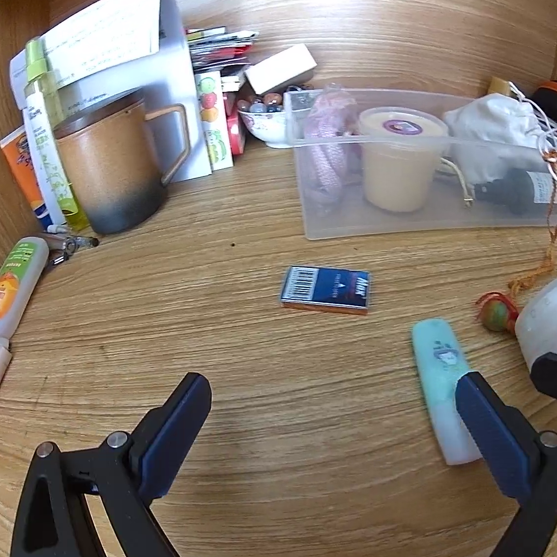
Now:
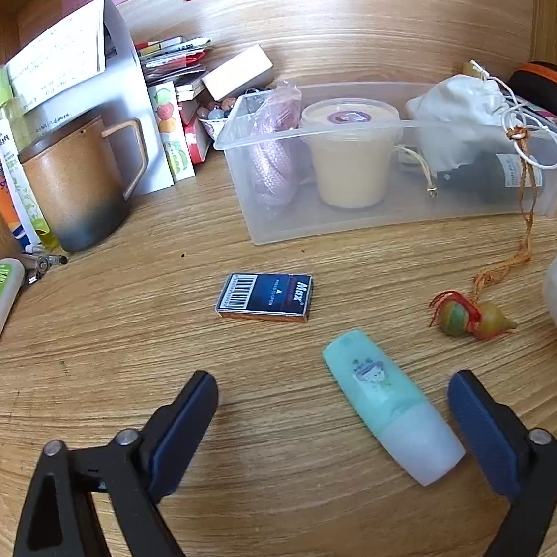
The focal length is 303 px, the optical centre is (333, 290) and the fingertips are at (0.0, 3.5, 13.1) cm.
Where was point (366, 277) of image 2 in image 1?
[416, 276]
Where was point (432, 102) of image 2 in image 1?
[470, 117]
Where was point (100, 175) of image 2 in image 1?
[141, 159]
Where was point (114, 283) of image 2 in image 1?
[156, 269]
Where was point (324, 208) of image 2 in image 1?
[371, 209]
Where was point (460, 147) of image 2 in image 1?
[496, 163]
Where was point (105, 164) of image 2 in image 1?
[146, 148]
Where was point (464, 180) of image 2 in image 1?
[498, 193]
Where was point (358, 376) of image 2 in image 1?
[437, 358]
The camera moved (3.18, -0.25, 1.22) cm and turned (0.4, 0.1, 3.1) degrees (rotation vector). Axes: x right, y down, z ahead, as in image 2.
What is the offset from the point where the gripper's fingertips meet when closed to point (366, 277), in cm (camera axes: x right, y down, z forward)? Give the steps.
Same point in image 1: (416, 276)
Lens distortion: small
Corrected for the turn = (416, 276) rotated by (-0.4, -0.1, -3.1) degrees = (415, 274)
Parallax in x = 415 - 366 = 49 px
Pixels from centre = 415 - 333 = 82 px
Depth = (focal length * move right - pixels from centre * move ahead) / parallax = (303 * 3.18 - 82 * 1.22) / 49 = (963.54 - 100.04) / 49 = 863.5 / 49 = 17.6 cm
Right of the camera = (x - centre x) * depth / focal length = (366 - 333) * 17.6 / 303 = 1.9 cm
Down from the camera = (y - centre y) * depth / focal length = (277 - 290) * 17.6 / 303 = -0.8 cm
From the fingertips = (right, down, depth) - fingertips = (1.9, -0.8, 17.6) - (0.0, 3.5, 13.1) = (1.9, -4.3, 4.5) cm
Between the fingers? no
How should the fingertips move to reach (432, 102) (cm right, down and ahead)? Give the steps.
Same point in image 1: (470, 117)
Lens distortion: too large to triangulate
Estimated depth ≈ 20.8 cm
Right of the camera ≈ 8.3 cm
Down from the camera ≈ -15.8 cm
From the fingertips = (right, down, depth) - fingertips = (8.3, -15.8, 20.8) - (0.0, 3.5, 13.1) = (8.3, -19.3, 7.7) cm
Between the fingers? no
